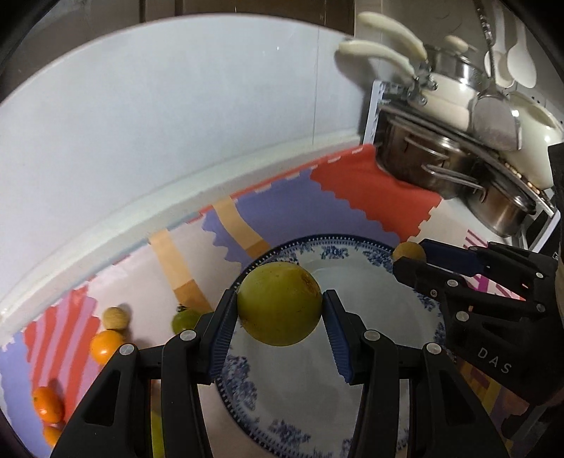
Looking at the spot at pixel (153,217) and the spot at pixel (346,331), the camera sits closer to the spot at pixel (346,331).
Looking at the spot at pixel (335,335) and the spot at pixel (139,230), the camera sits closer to the spot at pixel (335,335).
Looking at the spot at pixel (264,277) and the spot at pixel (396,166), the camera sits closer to the spot at pixel (264,277).
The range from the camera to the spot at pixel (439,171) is 24 centimetres.
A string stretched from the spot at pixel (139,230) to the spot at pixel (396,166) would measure 40 centimetres.
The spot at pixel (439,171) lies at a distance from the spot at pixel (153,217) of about 38 centimetres.
